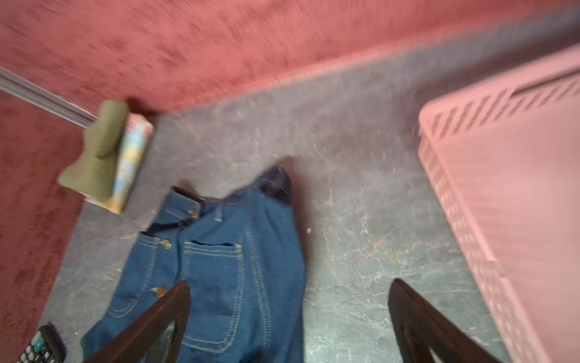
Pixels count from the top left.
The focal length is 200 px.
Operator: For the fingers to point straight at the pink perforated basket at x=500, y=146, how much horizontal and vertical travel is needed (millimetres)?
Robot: Right 260 mm, up 9 mm
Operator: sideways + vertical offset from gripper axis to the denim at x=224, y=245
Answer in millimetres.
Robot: Left 98 mm, down 142 mm
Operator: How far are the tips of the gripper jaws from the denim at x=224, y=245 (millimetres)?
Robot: 248 mm
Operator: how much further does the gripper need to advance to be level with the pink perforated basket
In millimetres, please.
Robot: 177 mm
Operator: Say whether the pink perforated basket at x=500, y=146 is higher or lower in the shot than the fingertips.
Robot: Higher
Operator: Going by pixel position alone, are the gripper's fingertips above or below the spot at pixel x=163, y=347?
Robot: Above
